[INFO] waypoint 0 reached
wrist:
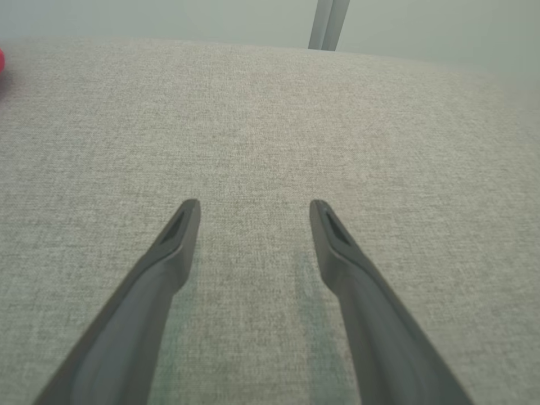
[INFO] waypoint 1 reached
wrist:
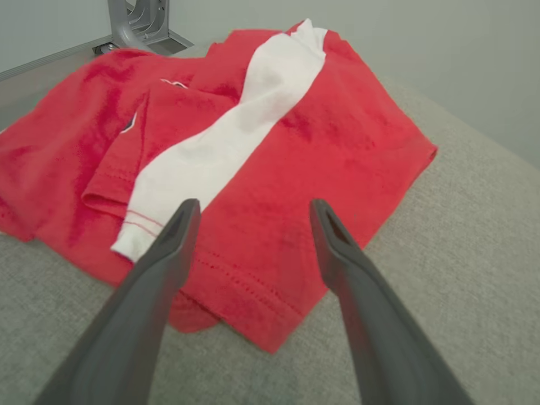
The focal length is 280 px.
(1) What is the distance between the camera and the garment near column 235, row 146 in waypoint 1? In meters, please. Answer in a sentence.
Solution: The z-distance from the camera to the garment near column 235, row 146 in waypoint 1 is 0.147 m.
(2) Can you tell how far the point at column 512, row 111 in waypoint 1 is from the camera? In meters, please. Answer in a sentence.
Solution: From the lens, the point at column 512, row 111 in waypoint 1 is about 0.510 m away.
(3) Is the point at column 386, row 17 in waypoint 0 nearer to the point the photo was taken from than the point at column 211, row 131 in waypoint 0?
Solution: Nope.
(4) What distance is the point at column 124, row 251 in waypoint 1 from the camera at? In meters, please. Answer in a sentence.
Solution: From where the picture was taken, the point at column 124, row 251 in waypoint 1 is about 0.107 m away.
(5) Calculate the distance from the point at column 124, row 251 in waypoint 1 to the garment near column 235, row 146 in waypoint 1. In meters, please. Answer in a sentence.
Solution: From the point at column 124, row 251 in waypoint 1 to the garment near column 235, row 146 in waypoint 1 it is 0.076 m.
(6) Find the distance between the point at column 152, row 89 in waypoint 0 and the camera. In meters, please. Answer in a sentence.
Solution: The point at column 152, row 89 in waypoint 0 is at a depth of 0.194 m.
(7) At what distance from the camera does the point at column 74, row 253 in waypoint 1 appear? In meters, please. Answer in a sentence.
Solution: The camera is separated from the point at column 74, row 253 in waypoint 1 by 0.108 m.
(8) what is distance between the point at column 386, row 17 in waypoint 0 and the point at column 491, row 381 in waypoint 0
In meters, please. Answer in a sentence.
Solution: The vector from the point at column 386, row 17 in waypoint 0 to the point at column 491, row 381 in waypoint 0 has a length of 0.698 m.
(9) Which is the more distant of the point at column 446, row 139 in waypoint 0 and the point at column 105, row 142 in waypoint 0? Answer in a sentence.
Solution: Measured from the camera, the farther of the point at column 446, row 139 in waypoint 0 and the point at column 105, row 142 in waypoint 0 is the point at column 446, row 139 in waypoint 0.
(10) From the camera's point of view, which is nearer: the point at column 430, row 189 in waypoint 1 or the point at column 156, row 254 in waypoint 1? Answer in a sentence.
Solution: Weighing the point at column 430, row 189 in waypoint 1 against the point at column 156, row 254 in waypoint 1 for camera distance, the nearer is the point at column 156, row 254 in waypoint 1.
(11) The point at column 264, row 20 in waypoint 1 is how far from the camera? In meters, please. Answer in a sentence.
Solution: The point at column 264, row 20 in waypoint 1 sits 0.623 m from the camera.
